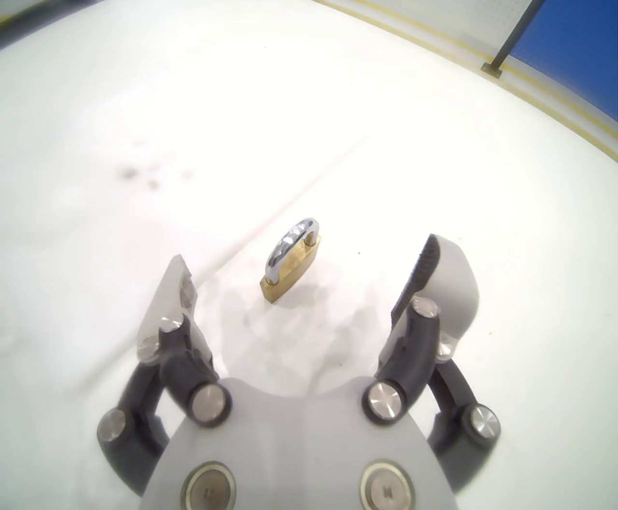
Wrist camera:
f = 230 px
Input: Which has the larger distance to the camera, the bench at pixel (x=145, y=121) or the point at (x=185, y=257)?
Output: The bench at pixel (x=145, y=121).
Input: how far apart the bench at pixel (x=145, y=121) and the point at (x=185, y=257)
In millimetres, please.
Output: 151 mm.
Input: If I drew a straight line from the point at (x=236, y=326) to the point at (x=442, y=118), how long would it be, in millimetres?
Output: 290 mm.
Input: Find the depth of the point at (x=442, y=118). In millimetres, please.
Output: 247 mm.
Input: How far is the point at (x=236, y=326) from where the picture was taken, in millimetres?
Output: 146 mm.
